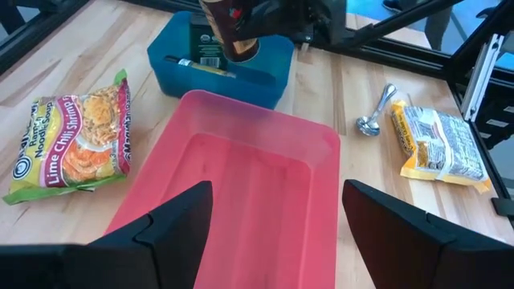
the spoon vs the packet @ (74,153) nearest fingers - the packet
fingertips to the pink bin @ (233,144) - 25 cm
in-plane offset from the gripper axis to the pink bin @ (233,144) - left 5 cm; down 6 cm
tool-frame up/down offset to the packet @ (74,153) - down 4 cm
